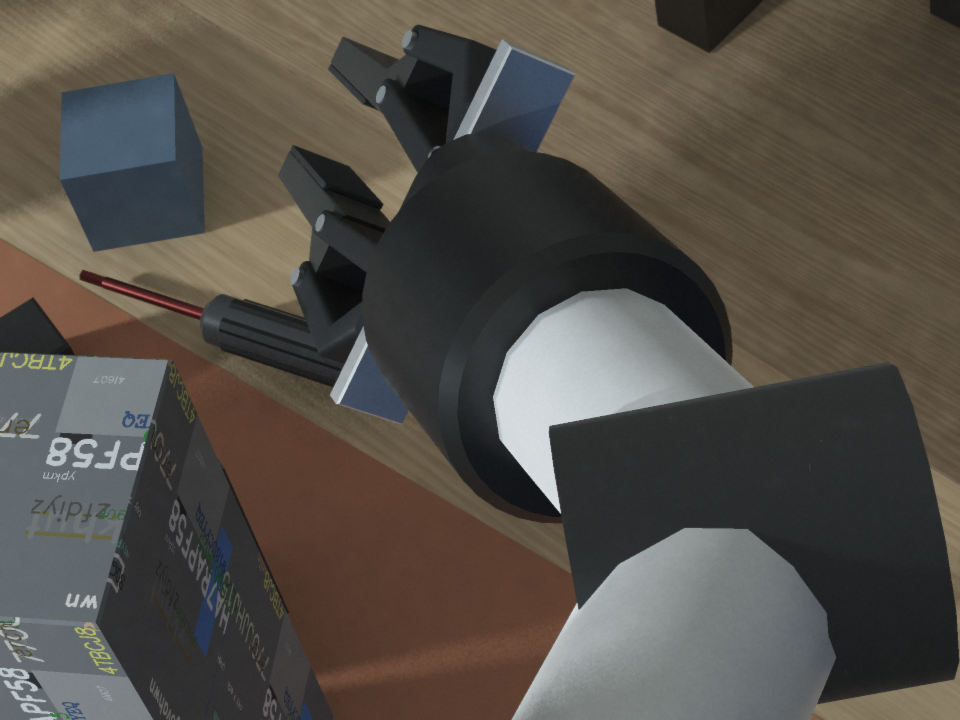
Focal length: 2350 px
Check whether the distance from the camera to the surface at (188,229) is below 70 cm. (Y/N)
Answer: N
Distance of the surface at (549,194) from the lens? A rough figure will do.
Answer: 48 cm
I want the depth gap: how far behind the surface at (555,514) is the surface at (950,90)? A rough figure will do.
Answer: 146 cm
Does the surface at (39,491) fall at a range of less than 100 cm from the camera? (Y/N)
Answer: Y
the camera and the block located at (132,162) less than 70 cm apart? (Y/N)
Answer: N
